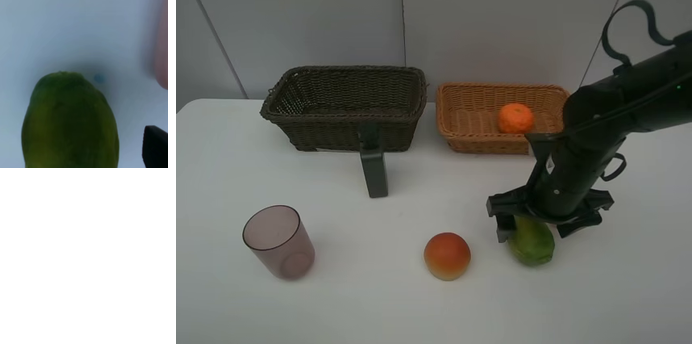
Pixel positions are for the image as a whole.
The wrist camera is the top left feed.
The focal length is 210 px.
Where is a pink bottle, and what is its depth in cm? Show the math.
Position in the image: (163, 52)
Edges: (161, 13), (161, 86)
Size in pixels = 86 - 13 = 73 px
Physical size ≈ 5.2 cm
Distance = focal length · physical size / size in pixels = 210 · 5.2 / 73 = 15.0 cm
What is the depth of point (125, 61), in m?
0.158
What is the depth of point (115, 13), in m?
0.151
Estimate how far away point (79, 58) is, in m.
0.160
